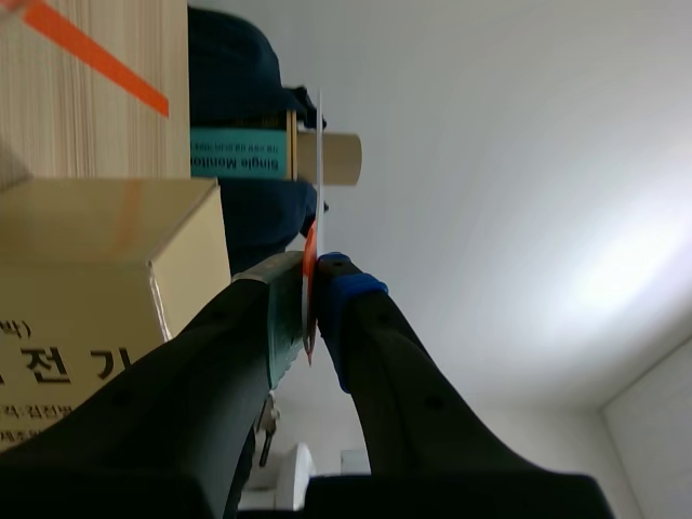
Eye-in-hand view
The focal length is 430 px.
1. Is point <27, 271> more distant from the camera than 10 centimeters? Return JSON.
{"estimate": true}
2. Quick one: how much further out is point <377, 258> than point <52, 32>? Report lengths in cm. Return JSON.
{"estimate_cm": 122.8}
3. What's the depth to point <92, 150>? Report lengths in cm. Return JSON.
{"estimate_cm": 30.1}
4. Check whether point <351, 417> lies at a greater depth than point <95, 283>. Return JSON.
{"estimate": true}
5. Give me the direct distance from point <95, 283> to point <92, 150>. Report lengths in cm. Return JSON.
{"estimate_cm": 18.8}
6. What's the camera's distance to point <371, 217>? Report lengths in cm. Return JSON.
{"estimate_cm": 134.2}
